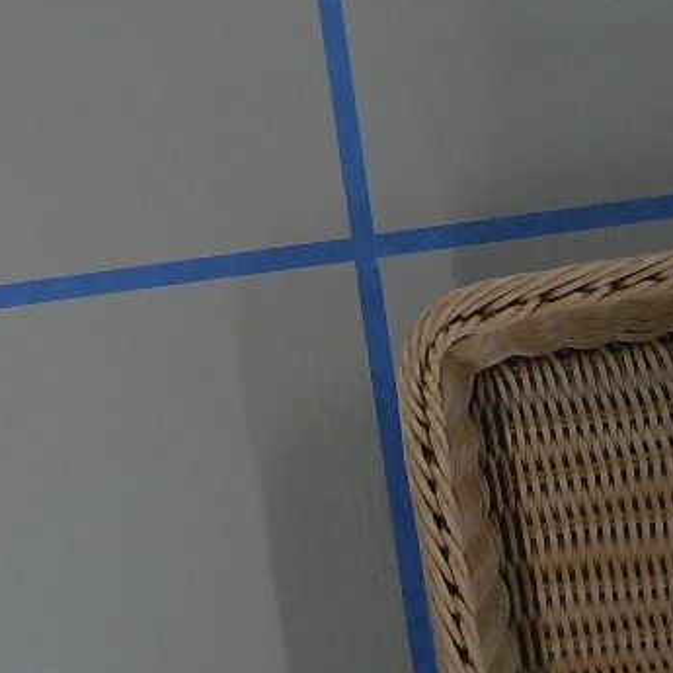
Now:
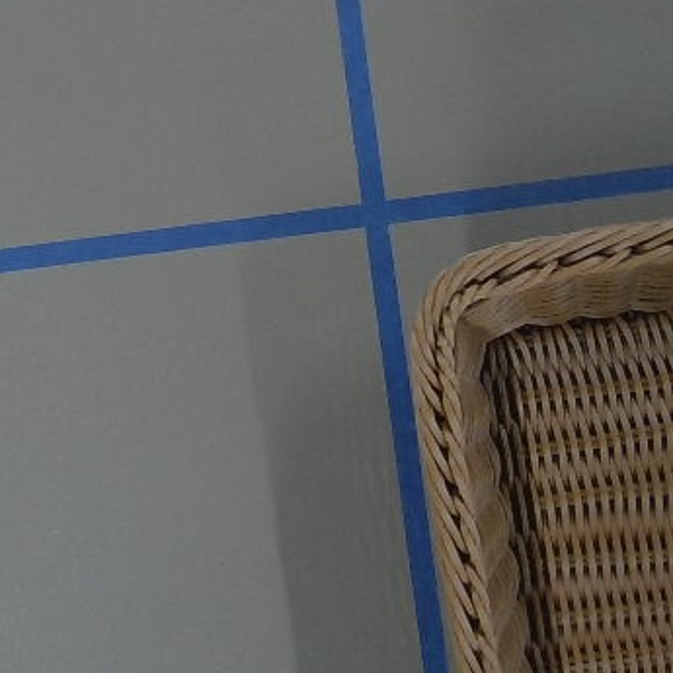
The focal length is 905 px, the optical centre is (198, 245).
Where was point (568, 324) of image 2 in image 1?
[554, 355]
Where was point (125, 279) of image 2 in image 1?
[120, 314]
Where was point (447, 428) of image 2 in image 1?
[434, 461]
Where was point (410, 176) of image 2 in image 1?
[398, 210]
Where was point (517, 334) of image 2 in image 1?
[505, 366]
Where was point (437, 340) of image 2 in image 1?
[423, 375]
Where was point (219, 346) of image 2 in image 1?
[213, 378]
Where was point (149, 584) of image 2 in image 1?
[146, 614]
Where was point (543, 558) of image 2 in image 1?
[533, 586]
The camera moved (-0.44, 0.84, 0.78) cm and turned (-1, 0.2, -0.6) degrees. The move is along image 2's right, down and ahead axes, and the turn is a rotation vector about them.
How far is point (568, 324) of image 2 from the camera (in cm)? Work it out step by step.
In image 1: (554, 355)
Lens distortion: small
Corrected for the turn = (554, 355) rotated by (1, -0.2, 0.6) degrees = (549, 343)
Disparity in x = 549 − 568 = -19 px
Pixels from centre = 549 − 198 = 351 px
Depth = (focal length × move right − pixels from centre × move ahead) ÷ disparity = (905 × (-0.44) − 351 × 0.78) ÷ (-19) = (-398.2 − 273.78) ÷ (-19) = -671.98 ÷ (-19) = 35.4 cm
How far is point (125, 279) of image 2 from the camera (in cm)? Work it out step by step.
In image 1: (120, 314)
Lens distortion: small
Corrected for the turn = (120, 314) rotated by (1, -0.2, 0.6) degrees = (116, 297)
Disparity in y = 297 − 279 = 18 px
Pixels from centre = 297 − 245 = 52 px
Depth = (focal length × move down − pixels from centre × move ahead) ÷ disparity = (905 × 0.84 − 52 × 0.78) ÷ 18 = (760.2 − 40.56) ÷ 18 = 719.64 ÷ 18 = 40.0 cm
